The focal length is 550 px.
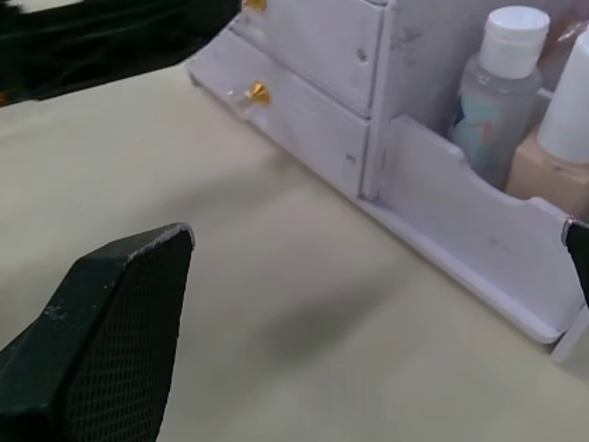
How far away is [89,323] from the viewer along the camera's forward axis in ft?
0.217

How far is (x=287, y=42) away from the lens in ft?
0.857

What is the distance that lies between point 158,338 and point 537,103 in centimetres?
19.3

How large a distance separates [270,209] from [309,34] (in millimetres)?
94

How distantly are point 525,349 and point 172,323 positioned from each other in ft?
0.648

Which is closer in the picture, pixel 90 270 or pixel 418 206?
pixel 90 270

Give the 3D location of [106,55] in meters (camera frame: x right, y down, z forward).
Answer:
(-0.060, -0.053, 0.177)

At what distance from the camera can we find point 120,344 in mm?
71

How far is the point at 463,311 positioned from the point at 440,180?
0.207 ft

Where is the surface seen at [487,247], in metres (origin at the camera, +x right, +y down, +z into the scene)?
(0.084, 0.011, 0.238)

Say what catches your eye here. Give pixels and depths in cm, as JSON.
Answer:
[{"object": "white cap", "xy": [575, 117], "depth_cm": 19.4}]

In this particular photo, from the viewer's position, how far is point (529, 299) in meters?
0.234

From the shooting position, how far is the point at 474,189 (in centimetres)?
22.6

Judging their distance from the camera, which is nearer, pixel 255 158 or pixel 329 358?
pixel 329 358

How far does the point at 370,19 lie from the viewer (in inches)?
8.40

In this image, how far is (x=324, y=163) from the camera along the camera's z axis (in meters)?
0.293

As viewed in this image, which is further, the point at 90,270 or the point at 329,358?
the point at 329,358

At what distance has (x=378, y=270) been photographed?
0.269m
